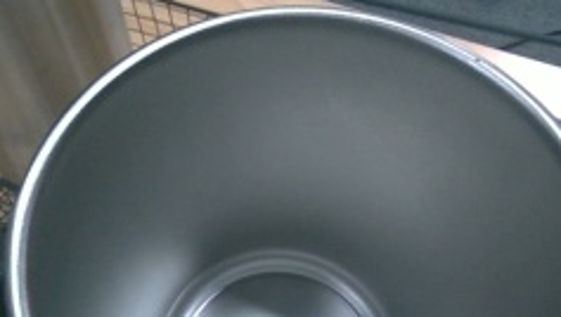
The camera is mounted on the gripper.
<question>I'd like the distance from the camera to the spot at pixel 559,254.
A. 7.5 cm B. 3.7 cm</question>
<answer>A.</answer>
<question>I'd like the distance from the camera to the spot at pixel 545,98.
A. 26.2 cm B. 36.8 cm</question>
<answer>B.</answer>
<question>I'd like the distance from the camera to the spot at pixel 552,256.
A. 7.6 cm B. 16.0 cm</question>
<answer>A.</answer>
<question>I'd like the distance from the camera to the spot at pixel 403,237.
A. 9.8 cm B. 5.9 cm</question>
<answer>A.</answer>
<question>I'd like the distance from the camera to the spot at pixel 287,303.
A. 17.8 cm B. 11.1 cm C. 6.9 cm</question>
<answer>B.</answer>
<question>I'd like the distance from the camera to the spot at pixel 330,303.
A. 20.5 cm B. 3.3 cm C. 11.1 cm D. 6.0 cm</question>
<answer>C.</answer>
